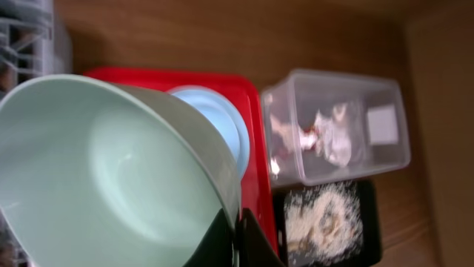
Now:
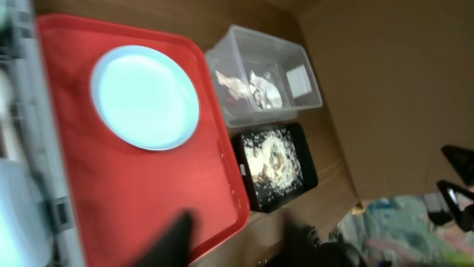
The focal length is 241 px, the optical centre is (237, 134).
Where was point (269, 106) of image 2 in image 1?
[333, 157]
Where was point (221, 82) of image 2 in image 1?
[274, 128]
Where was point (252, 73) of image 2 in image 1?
[317, 115]
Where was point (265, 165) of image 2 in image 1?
[313, 228]
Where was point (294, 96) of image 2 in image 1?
[372, 142]
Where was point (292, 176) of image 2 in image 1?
[347, 242]
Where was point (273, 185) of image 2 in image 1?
[318, 253]
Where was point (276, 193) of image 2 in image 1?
[320, 262]
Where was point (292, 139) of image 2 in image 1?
[359, 194]
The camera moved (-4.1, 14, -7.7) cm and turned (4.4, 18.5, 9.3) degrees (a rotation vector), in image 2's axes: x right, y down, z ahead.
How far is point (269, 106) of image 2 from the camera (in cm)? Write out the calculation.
Match in image 1: (333, 157)
Lens distortion: small
Without the rotation = (333, 157) rotated by (-4.4, -18.5, -9.3) degrees = (255, 165)
Parallax in y = 165 - 106 = 59 px
Pixels from centre = 165 - 134 = 31 px
Depth = (focal length * move down - pixels from centre * move ahead) / parallax = (241 * 14 - 31 * (-7.7)) / 59 = (3374 - (-238.7)) / 59 = 3612.7 / 59 = 61.2 cm
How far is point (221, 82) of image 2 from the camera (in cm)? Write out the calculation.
Match in image 1: (274, 128)
Lens distortion: small
Without the rotation = (274, 128) rotated by (-4.4, -18.5, -9.3) degrees = (196, 147)
Parallax in y = 147 - 82 = 65 px
Pixels from centre = 147 - 134 = 13 px
Depth = (focal length * move down - pixels from centre * move ahead) / parallax = (241 * 14 - 13 * (-7.7)) / 65 = (3374 - (-100.1)) / 65 = 3474.1 / 65 = 53.4 cm
